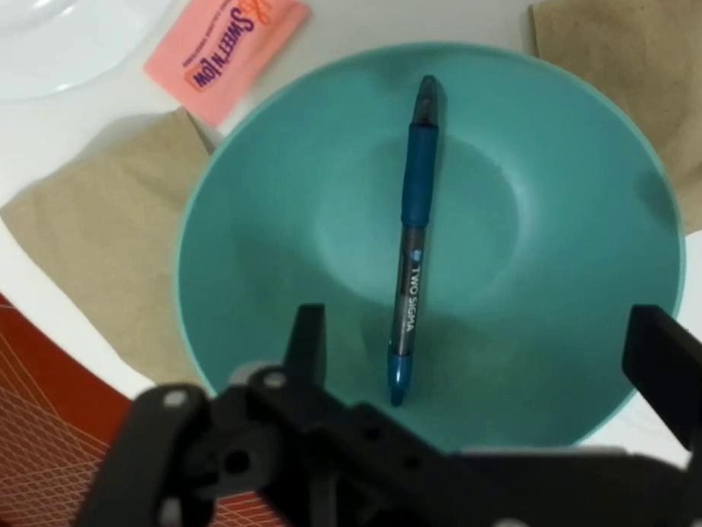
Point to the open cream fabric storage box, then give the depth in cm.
No open cream fabric storage box in view, so I can't say.
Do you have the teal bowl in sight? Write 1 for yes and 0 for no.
1
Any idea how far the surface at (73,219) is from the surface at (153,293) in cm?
Around 4.5 cm, point to point.
